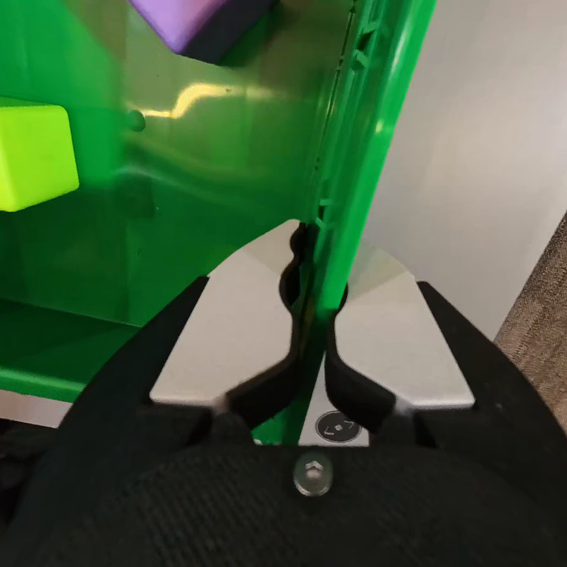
From where the picture was taken, the spot at pixel [166, 135] is about 164 mm away.
Seen from the camera, the spot at pixel [558, 127] lies at a depth of 139 mm.
How much farther the spot at pixel [534, 303] is than the spot at pixel [457, 94] from the camera: 814 mm.
Along the camera's viewing axis, the spot at pixel [230, 122] is 156 mm out.
Comparing how far the spot at pixel [145, 251] and the spot at pixel [17, 301] are from the camera, the nearer is the spot at pixel [145, 251].
